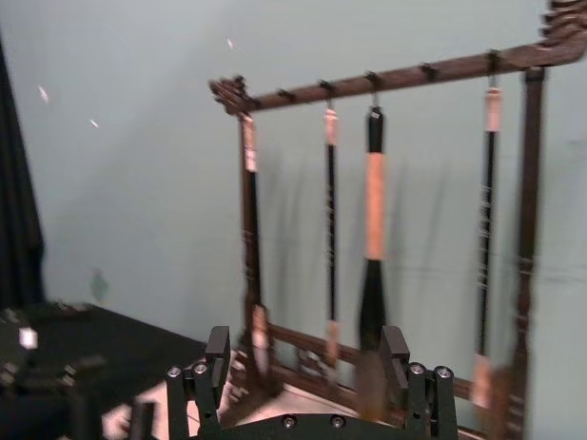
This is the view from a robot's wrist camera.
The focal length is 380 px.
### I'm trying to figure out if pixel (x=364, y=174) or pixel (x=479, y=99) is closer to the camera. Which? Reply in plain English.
Depth-wise, of pixel (x=364, y=174) and pixel (x=479, y=99), the nearer is pixel (x=479, y=99).

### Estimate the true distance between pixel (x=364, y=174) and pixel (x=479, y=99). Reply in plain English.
The distance from pixel (x=364, y=174) to pixel (x=479, y=99) is 13.8 centimeters.

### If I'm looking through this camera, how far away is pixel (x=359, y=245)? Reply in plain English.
Pixel (x=359, y=245) sits 45.2 centimeters from the camera.

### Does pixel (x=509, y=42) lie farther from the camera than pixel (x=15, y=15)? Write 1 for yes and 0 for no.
0

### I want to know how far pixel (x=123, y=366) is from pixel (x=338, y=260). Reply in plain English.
Pixel (x=123, y=366) and pixel (x=338, y=260) sit about 39.6 centimeters from each other.

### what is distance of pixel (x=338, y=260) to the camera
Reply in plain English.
Relative to the camera, pixel (x=338, y=260) sits at a depth of 47.3 centimeters.

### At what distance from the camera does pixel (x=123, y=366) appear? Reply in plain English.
From the lens, pixel (x=123, y=366) is about 59.3 centimeters away.

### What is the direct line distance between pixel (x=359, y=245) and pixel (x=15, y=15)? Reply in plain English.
Between pixel (x=359, y=245) and pixel (x=15, y=15), the distance is 102.2 centimeters.

